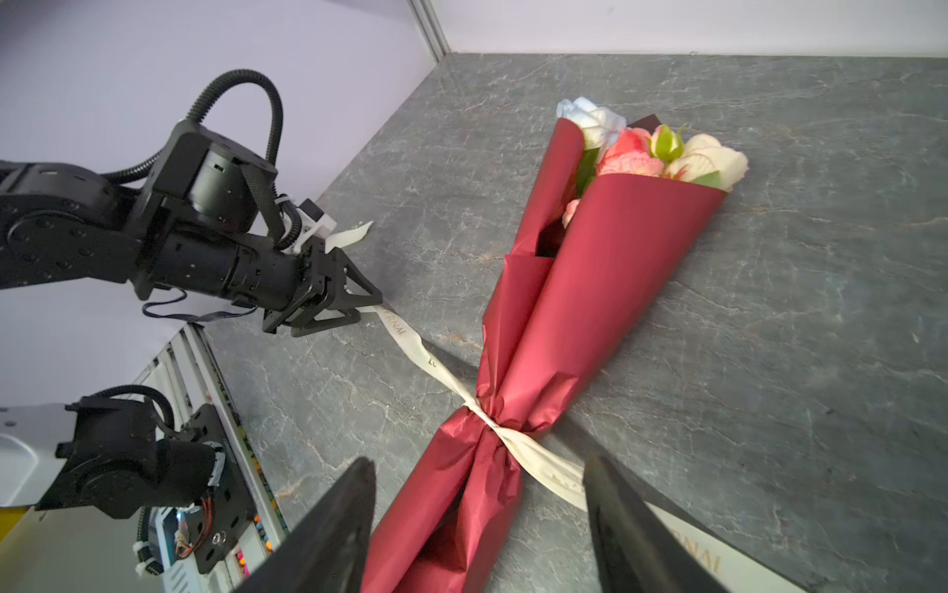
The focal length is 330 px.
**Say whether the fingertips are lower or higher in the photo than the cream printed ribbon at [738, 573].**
The fingertips are higher in the photo.

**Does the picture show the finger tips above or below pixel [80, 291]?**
In the picture, the finger tips are below pixel [80, 291].

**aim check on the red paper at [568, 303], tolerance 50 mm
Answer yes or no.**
No

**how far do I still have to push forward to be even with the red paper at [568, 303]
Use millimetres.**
It's 157 mm.

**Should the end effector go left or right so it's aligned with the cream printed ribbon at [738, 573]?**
Right, as far as I can tell.

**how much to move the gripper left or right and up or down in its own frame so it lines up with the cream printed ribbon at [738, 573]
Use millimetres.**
Go 163 mm to the right and 155 mm down.

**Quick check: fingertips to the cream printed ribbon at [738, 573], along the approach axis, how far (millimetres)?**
It's 45 mm.

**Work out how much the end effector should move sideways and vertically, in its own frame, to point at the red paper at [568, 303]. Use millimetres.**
The alignment correction needed for the red paper at [568, 303] in the gripper's own frame is 70 mm to the right and 37 mm down.

